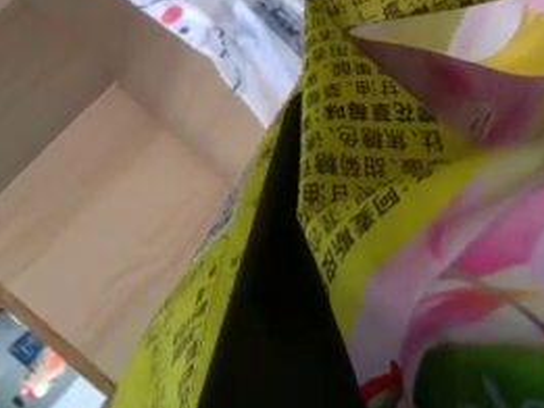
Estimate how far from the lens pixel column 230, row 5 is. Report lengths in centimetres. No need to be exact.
About 40 centimetres

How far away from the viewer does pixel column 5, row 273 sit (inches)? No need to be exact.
About 28 inches

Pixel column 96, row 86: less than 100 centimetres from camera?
Yes

